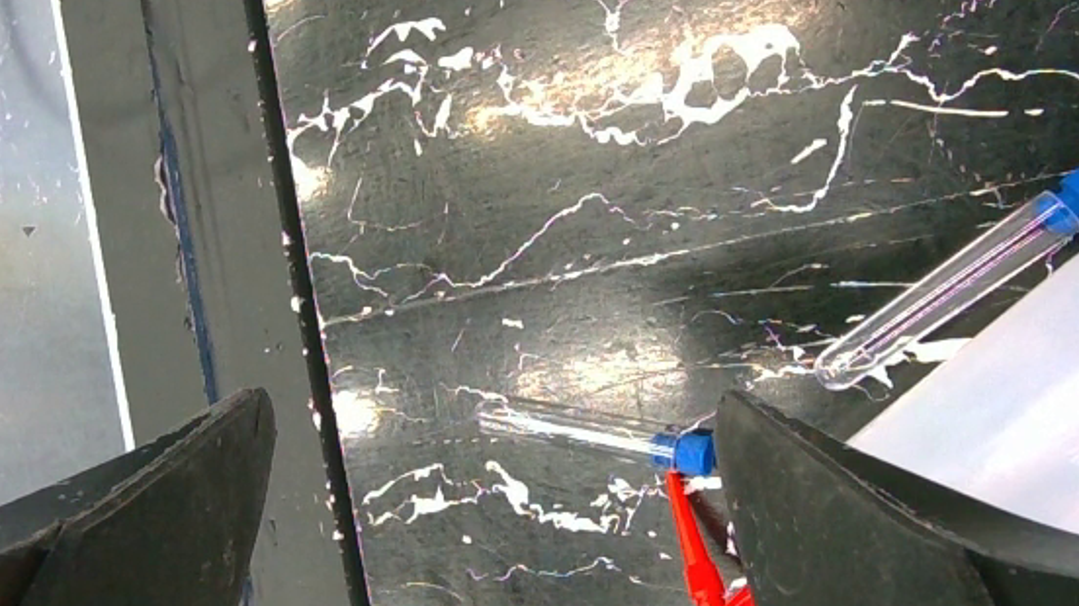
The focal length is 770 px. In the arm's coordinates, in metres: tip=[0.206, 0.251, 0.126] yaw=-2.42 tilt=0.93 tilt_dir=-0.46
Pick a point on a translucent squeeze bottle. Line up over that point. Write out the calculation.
Translucent squeeze bottle: at (1021, 397)
Where the gripper would land: (656, 355)
Offset right in the image ≈ 0.097 m
Offset up in the image ≈ -0.002 m
Image right, in the arm's axes = (cos(yaw), sin(yaw)) = (cos(-2.42), sin(-2.42)) = (-0.751, -0.661)
Image up, in the arm's axes = (-sin(yaw), cos(yaw)) = (0.661, -0.751)
Move = offset right * image right + offset up * image up = 0.097 * (-0.751, -0.661) + (-0.002) * (0.661, -0.751) = (-0.074, -0.063) m
Target = tip + move = (0.206, 0.251) + (-0.074, -0.063) = (0.132, 0.188) m
Length of the move = sqrt((-0.074)^2 + (-0.063)^2) = 0.097 m
Lined up before moving (within 0.02 m)? 0.097 >= 0.02, so no
